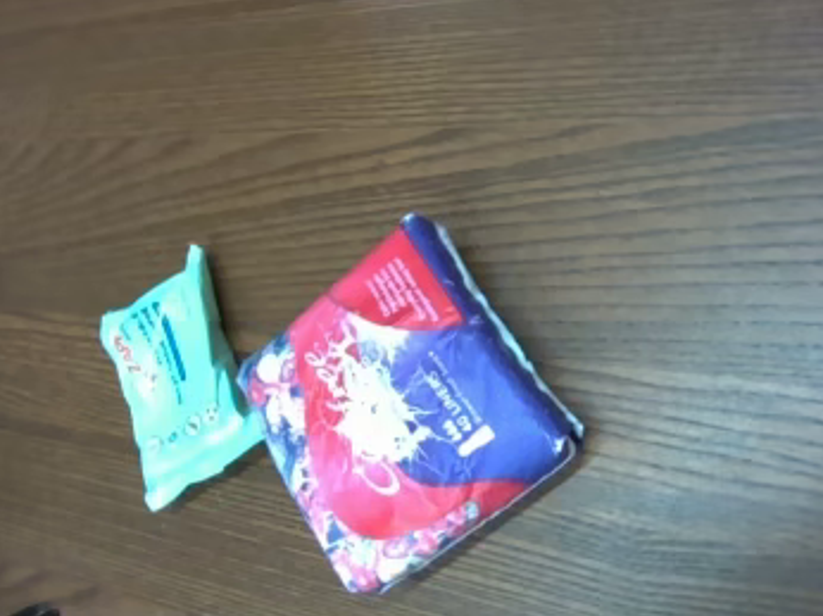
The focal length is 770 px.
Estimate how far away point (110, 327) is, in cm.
45.3
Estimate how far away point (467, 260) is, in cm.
40.1
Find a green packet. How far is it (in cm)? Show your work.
Position in the image: (196, 426)
Edge pixels: (147, 293), (207, 476)
Size in pixels = √((207 - 147)² + (476 - 293)²) = 193 px
True size ≈ 11.2 cm
Distance from the camera = focal length · true size / size in pixels = 770 · 11.2 / 193 = 44.7 cm
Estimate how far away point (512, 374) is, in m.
0.331
